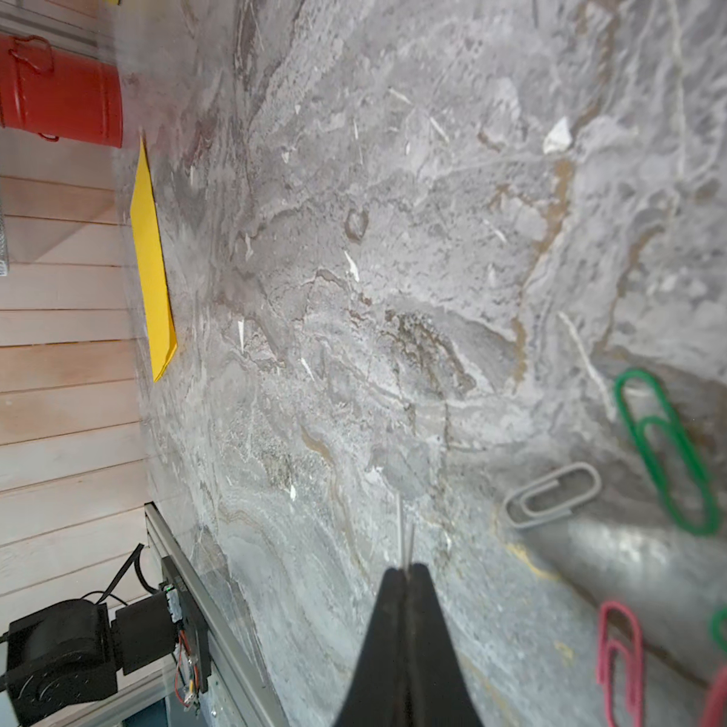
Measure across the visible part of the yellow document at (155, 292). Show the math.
Physical span: about 22.0 cm
Endpoints: (138, 166), (166, 368)
Span in the image = sqrt((166 - 138)^2 + (368 - 166)^2) = 204 px
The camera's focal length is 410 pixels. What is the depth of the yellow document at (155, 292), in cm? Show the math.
Depth = focal length * physical span / span in the image = 410 * 22.0 / 204 = 44.2 cm
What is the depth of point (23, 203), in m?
0.602
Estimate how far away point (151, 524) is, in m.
0.643
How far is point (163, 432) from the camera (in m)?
0.497
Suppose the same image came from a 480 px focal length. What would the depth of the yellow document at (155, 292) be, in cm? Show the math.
Depth = focal length * physical span / span in the image = 480 * 22.0 / 204 = 51.8 cm
